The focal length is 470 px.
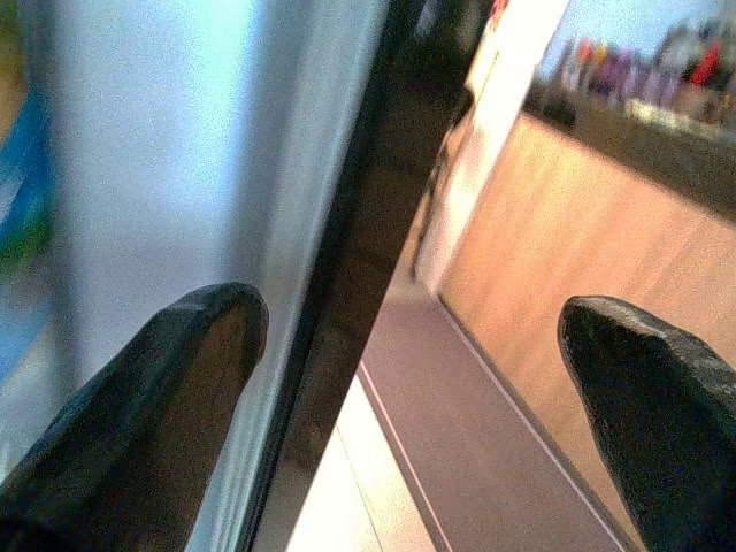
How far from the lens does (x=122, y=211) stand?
0.353 feet

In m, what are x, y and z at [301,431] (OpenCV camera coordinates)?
(-0.021, 0.052, 0.151)

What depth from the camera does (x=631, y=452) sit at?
0.252 ft

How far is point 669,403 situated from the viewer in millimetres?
68

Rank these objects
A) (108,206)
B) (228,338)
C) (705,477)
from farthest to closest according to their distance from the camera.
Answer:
(108,206), (228,338), (705,477)

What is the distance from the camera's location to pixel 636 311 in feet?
0.275

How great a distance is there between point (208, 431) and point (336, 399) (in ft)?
0.222

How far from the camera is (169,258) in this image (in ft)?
0.371

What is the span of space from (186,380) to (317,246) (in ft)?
0.181

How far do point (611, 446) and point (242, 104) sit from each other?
98 mm

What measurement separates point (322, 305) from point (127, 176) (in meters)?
0.055

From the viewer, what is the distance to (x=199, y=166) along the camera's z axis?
0.333 ft

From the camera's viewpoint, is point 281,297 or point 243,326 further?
point 281,297

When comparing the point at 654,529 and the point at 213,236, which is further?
the point at 213,236

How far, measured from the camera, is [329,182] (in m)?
0.107

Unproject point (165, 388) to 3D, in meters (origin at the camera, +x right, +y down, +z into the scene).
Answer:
(-0.027, 0.016, 0.063)

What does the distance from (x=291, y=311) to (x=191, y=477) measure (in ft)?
0.190

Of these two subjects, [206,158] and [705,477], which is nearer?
[705,477]

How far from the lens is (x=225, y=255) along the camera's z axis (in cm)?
11.2

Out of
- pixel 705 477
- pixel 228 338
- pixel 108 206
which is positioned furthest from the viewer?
pixel 108 206

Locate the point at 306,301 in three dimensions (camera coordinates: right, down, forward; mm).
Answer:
(-16, 8, 123)

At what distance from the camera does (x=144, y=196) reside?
4.15 inches

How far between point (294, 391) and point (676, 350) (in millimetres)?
101
